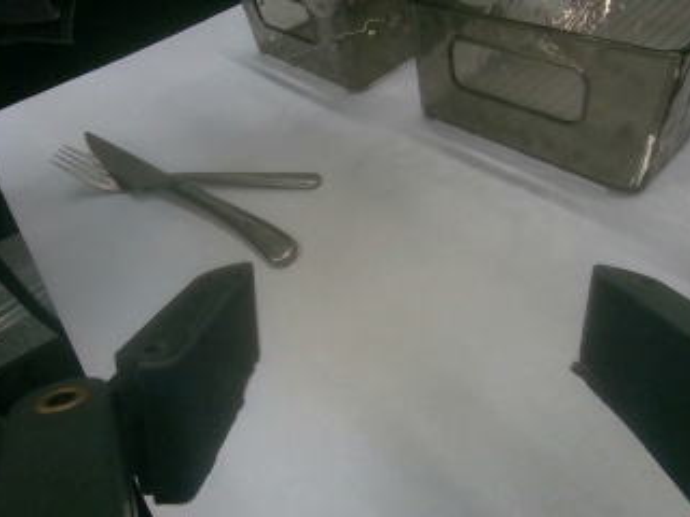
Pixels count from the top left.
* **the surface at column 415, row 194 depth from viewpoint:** 27 centimeters
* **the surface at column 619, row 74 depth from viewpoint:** 19 centimeters
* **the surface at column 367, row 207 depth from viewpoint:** 27 centimeters
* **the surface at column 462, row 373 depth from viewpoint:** 19 centimeters
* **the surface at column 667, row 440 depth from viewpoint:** 7 centimeters
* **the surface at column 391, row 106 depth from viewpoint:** 33 centimeters
